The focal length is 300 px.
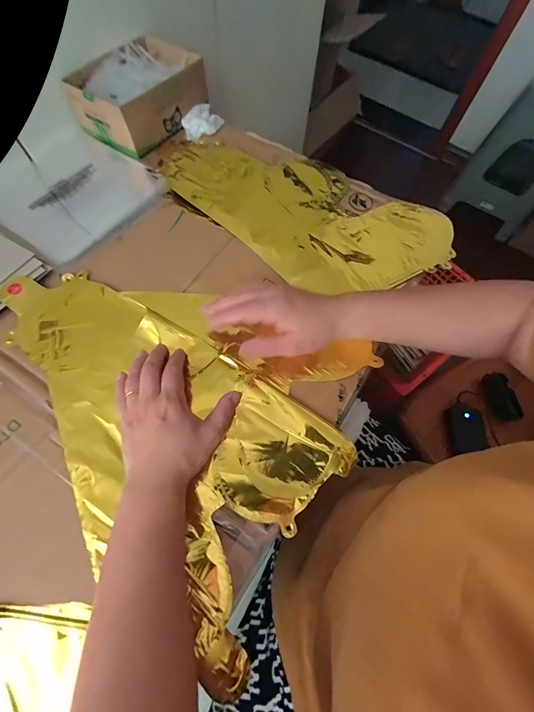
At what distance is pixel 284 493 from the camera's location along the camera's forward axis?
0.30 metres

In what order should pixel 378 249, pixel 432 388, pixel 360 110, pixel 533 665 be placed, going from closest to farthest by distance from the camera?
pixel 533 665, pixel 378 249, pixel 432 388, pixel 360 110

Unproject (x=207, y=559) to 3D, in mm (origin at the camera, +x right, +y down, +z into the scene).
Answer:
(-56, 190, 280)

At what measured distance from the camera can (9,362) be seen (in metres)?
0.35

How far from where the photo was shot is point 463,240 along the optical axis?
5.769ft

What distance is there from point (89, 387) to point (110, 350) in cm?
4.7

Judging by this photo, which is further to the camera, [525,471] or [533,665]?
[525,471]

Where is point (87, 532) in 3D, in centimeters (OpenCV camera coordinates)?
(-16.7, 16.5, 28.0)

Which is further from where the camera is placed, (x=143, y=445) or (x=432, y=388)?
(x=432, y=388)

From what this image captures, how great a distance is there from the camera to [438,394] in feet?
2.26

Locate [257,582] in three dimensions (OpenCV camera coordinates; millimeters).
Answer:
(-14, 342, 454)

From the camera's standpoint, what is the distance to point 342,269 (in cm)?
40.8

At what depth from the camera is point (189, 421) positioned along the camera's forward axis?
0.29 meters

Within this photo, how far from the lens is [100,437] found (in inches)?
12.48

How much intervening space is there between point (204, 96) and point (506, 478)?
67.8cm

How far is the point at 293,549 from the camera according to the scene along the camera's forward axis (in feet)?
1.25

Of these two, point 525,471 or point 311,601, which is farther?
point 311,601

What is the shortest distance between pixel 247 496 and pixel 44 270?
14.88 inches

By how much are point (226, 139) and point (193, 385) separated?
0.43m

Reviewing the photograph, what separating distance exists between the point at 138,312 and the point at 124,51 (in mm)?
448

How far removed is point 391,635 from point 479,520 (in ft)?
0.27

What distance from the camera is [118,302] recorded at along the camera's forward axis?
375 mm

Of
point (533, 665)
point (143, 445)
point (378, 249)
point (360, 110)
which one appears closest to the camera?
point (533, 665)
